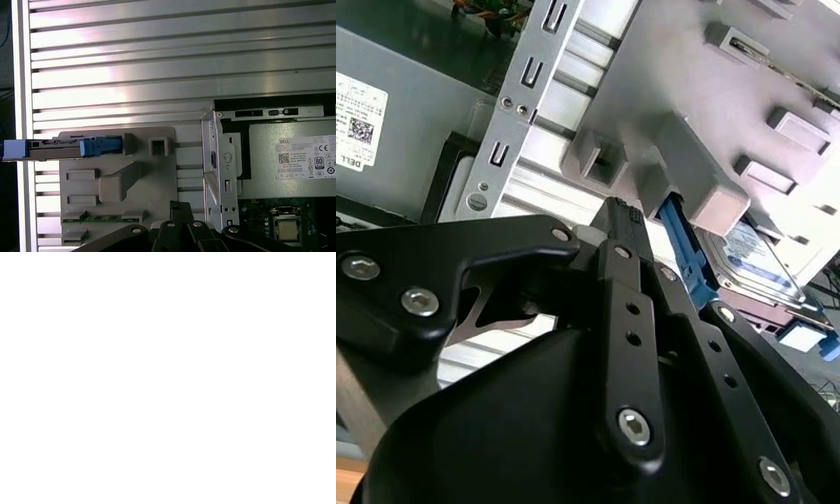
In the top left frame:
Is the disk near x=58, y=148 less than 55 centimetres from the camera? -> yes
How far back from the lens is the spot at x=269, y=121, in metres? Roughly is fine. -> about 0.21 metres
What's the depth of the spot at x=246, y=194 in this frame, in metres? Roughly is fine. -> about 0.21 metres
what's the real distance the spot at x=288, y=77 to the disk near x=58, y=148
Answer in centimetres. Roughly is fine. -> about 38 centimetres
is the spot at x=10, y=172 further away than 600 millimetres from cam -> yes
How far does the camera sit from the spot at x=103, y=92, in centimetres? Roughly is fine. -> about 39 centimetres
